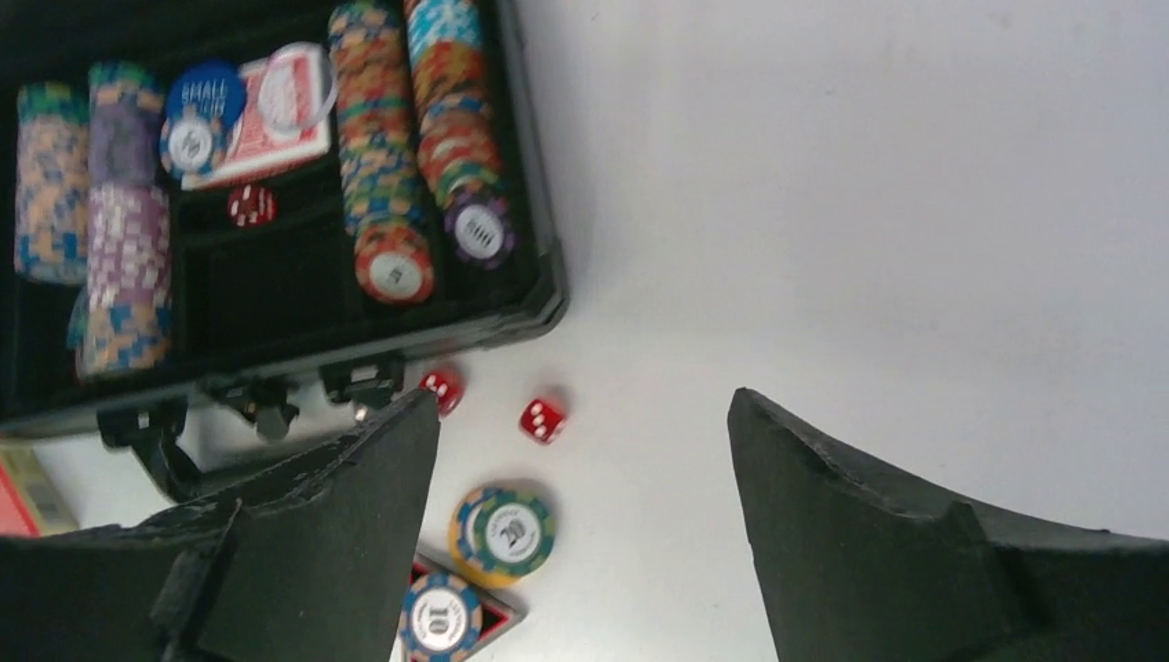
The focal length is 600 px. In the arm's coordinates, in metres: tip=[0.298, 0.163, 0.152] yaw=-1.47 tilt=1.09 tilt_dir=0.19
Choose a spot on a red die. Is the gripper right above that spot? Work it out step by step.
Red die: at (448, 379)
Going straight down, the gripper lands at: (636, 420)
Offset right in the picture ≈ -0.095 m
Offset up in the picture ≈ 0.021 m
Picture right, in the arm's axes = (cos(yaw), sin(yaw)) = (cos(-1.47), sin(-1.47)) = (0.101, -0.995)
Picture up, in the arm's axes = (-sin(yaw), cos(yaw)) = (0.995, 0.101)
Move = offset right * picture right + offset up * picture up = -0.095 * (0.101, -0.995) + 0.021 * (0.995, 0.101) = (0.011, 0.097) m
Goal = tip + move = (0.298, 0.163) + (0.011, 0.097) = (0.309, 0.260) m
Distance to move = sqrt(0.011^2 + 0.097^2) = 0.098 m
Lined up (within 0.02 m)? 0.098 >= 0.02, so no
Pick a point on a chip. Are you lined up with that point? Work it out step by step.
Chip: at (440, 621)
Going straight down, the gripper lands at: (636, 420)
Offset right in the picture ≈ -0.091 m
Offset up in the picture ≈ -0.092 m
Picture right, in the arm's axes = (cos(yaw), sin(yaw)) = (cos(-1.47), sin(-1.47)) = (0.101, -0.995)
Picture up, in the arm's axes = (-sin(yaw), cos(yaw)) = (0.995, 0.101)
Move = offset right * picture right + offset up * picture up = -0.091 * (0.101, -0.995) + (-0.092) * (0.995, 0.101) = (-0.101, 0.081) m
Goal = tip + move = (0.298, 0.163) + (-0.101, 0.081) = (0.197, 0.244) m
Distance to move = sqrt((-0.101)^2 + 0.081^2) = 0.129 m
Lined up (within 0.02 m)? 0.129 >= 0.02, so no
